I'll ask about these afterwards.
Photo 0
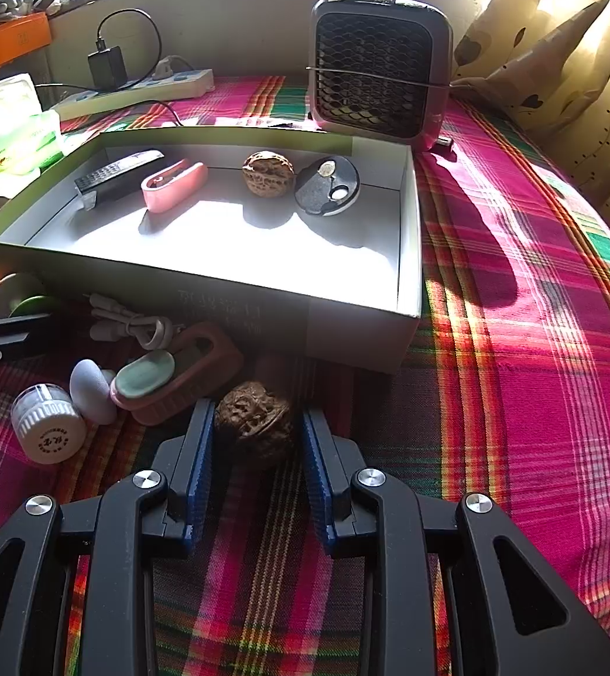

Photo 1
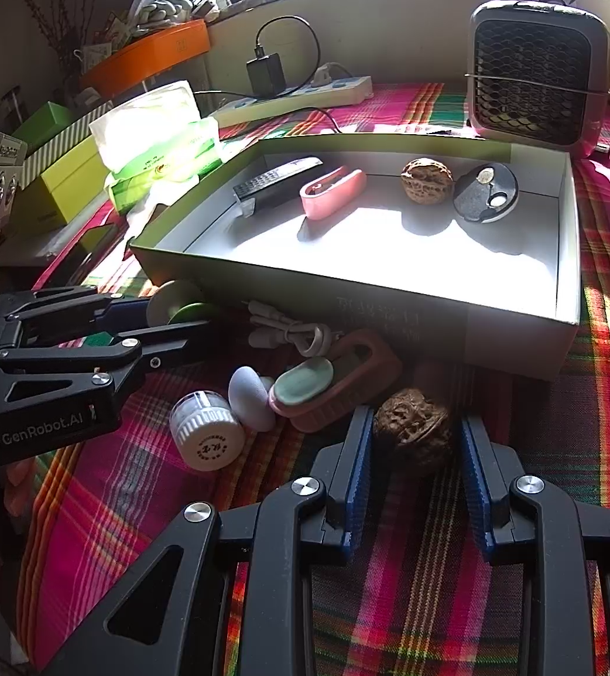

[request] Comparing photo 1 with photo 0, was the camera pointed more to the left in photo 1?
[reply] yes
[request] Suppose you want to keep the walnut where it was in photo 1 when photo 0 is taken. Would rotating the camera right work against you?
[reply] yes
